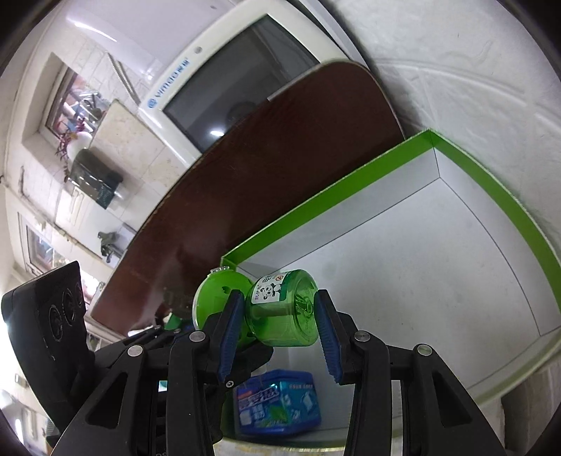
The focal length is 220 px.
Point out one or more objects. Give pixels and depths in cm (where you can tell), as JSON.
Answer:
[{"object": "clear green liquid bottle", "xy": [284, 308]}, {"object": "white monitor", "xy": [224, 87], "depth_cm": 17.4}]

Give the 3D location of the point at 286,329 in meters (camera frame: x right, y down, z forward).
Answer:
(0.004, 0.045, 0.103)

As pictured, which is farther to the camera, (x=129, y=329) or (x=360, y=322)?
(x=129, y=329)

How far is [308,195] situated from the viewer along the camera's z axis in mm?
212

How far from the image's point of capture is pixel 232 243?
0.252 metres

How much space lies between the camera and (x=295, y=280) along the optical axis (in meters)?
0.112

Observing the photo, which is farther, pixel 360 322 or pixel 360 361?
pixel 360 322

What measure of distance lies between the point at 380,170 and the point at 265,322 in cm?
16.6

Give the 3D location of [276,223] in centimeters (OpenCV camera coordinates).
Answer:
(-0.3, -1.7, 22.1)

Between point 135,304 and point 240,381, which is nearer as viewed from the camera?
point 240,381

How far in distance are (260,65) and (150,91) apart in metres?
0.130

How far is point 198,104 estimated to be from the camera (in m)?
0.183

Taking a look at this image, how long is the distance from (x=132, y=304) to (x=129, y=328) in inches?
7.56

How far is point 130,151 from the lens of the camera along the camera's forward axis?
1.999 feet

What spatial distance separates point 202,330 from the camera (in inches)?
3.12

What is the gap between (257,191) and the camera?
20.6cm

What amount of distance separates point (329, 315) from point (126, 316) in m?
0.525

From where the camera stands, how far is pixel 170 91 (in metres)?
0.172
